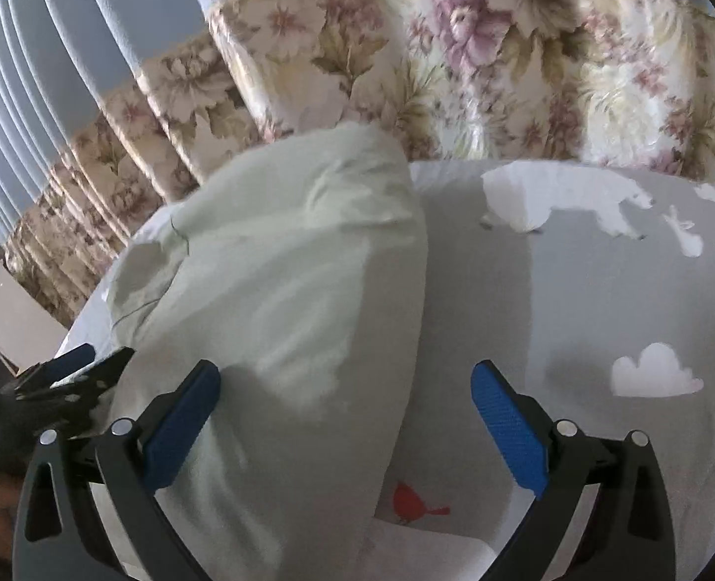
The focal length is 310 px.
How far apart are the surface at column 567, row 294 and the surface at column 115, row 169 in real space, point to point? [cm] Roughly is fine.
about 76 centimeters
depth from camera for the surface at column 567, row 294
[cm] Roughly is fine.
about 16 centimeters
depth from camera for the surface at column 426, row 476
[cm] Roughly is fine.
about 13 centimeters
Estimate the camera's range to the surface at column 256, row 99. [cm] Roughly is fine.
about 29 centimeters
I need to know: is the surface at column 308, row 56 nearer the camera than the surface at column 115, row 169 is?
yep
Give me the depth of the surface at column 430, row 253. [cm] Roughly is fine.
about 22 centimeters
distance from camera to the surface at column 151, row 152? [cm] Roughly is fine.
about 42 centimeters
